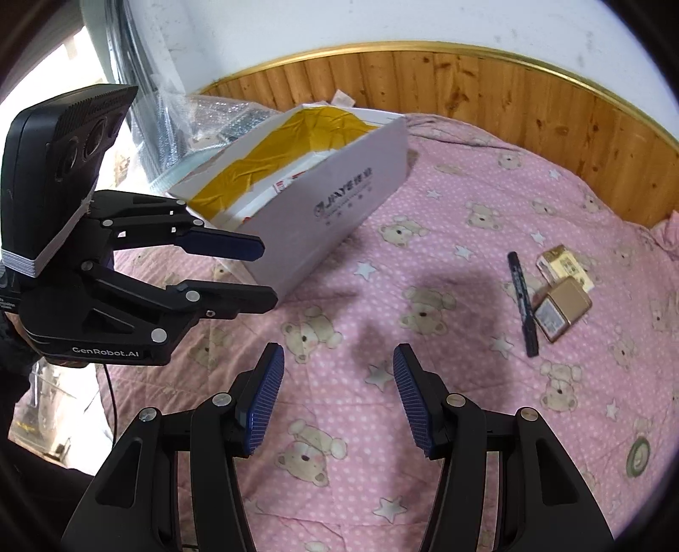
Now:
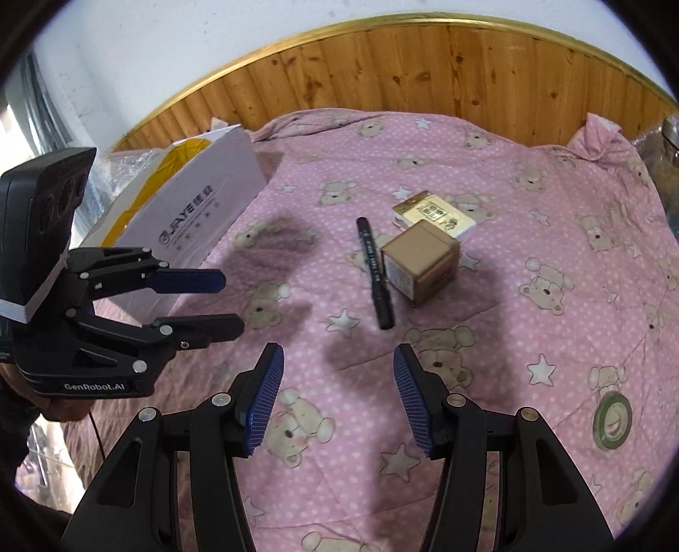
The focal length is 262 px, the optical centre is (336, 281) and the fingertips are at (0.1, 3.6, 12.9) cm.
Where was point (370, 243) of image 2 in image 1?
[523, 280]
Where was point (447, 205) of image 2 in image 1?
[577, 264]
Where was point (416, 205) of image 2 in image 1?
[559, 257]
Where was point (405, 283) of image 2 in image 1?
[554, 324]
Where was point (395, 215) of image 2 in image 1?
[541, 260]
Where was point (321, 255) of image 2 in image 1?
[479, 276]
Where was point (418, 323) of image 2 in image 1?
[549, 357]
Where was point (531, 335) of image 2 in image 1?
[610, 382]
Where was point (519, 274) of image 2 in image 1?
[610, 334]
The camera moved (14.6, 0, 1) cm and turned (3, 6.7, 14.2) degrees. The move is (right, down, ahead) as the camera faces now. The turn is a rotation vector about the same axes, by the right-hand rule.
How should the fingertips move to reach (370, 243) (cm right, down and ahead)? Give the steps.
In image 1: (523, 280)
Lens distortion: too large to triangulate
Depth ~ 26.3 cm
Right of the camera = (x - centre x) * depth / focal length = (370 - 336) * 26.3 / 262 = 3.4 cm
Down from the camera = (y - centre y) * depth / focal length = (243 - 281) * 26.3 / 262 = -3.8 cm
Offset = (right, down, depth) - fingertips = (3.4, -3.8, 26.3) - (0.1, 3.6, 12.9) = (3.3, -7.4, 13.4) cm
Would closing now pinch that exact spot? no
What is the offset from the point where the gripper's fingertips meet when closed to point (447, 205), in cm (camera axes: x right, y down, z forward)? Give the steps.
In image 1: (577, 264)
Lens distortion: too large to triangulate
Depth ~ 25.1 cm
Right of the camera ~ 11.7 cm
Down from the camera ~ -8.0 cm
Offset = (right, down, depth) - fingertips = (11.7, -8.0, 25.1) - (0.1, 3.6, 12.9) = (11.6, -11.6, 12.2) cm
Would closing now pinch that exact spot? no
